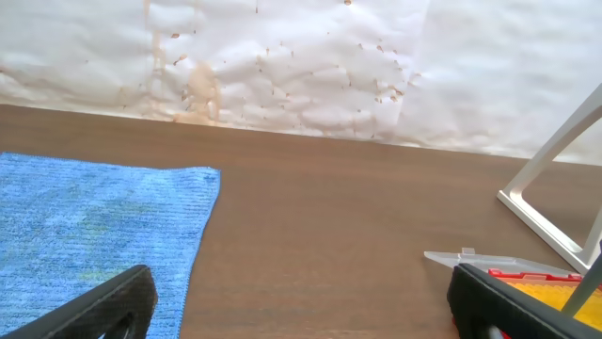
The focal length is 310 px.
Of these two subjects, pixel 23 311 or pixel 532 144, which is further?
pixel 532 144

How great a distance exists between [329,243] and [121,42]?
49.2 cm

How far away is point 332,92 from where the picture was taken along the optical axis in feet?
1.941

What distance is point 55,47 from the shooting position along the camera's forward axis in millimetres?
526

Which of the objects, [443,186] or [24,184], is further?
[443,186]

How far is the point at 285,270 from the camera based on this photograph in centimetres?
31.7

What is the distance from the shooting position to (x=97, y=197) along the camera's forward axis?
370mm

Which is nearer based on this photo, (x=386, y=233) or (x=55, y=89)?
(x=386, y=233)

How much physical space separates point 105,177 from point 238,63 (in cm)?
29.6

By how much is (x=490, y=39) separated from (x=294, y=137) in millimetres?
408

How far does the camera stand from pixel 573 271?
371 mm

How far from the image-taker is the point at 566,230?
17.72 inches

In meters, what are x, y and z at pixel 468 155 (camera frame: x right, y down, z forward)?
(0.373, -0.031, 0.646)

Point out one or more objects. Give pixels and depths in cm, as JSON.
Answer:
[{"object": "wall", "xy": [281, 76], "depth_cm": 57.3}]

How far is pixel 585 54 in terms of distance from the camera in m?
0.586

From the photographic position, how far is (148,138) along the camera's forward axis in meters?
0.524

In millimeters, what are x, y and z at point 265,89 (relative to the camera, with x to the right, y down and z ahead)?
(-54, -154, 583)

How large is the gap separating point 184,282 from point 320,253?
0.476 ft
